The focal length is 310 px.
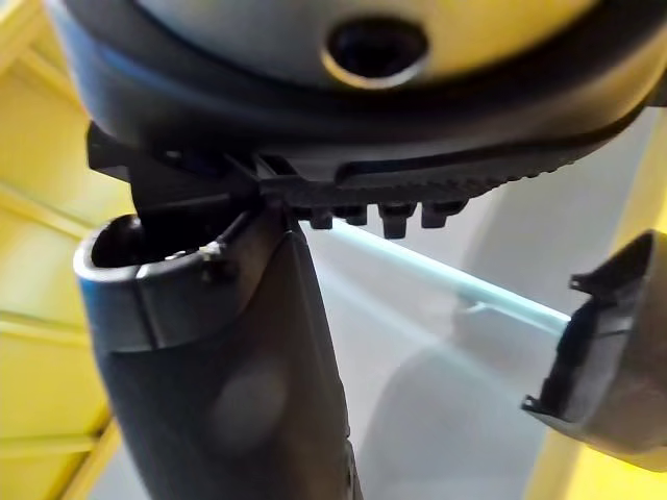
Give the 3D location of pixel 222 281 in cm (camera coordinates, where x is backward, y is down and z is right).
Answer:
(-5.6, 0.5, -2.1)

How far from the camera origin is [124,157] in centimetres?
6.6

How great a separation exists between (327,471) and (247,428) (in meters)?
0.03

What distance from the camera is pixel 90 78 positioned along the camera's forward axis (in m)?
0.05

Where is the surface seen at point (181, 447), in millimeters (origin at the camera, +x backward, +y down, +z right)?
(-66, 41, -33)

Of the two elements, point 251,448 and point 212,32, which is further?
point 251,448

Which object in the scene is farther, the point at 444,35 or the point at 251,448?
the point at 251,448

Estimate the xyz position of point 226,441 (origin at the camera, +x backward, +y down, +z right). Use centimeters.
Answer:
(-6.7, 4.0, -2.4)

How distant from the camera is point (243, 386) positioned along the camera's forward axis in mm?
65

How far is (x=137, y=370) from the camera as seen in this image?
6.2cm

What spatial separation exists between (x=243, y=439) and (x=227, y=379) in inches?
0.57

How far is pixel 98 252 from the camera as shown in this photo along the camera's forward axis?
0.206 feet

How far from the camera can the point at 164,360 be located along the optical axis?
61 mm

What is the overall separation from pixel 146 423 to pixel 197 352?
0.02 m

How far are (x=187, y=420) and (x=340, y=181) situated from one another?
0.195 feet

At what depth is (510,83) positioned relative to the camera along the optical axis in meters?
0.05

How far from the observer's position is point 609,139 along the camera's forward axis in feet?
0.20

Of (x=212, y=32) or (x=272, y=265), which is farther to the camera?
(x=272, y=265)

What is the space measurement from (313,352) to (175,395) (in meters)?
0.03

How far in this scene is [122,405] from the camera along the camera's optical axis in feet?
0.22
